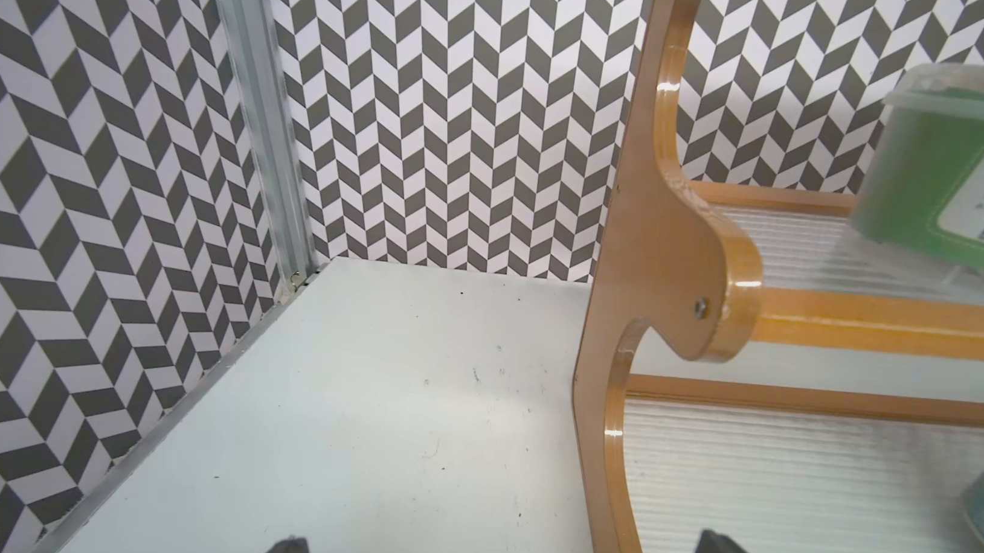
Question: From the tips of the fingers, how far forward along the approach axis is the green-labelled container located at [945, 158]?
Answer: Roughly 9.0 cm

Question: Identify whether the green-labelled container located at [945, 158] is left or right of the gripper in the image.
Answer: Right

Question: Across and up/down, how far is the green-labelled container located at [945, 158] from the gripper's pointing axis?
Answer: Right by 16.7 cm and up by 7.0 cm

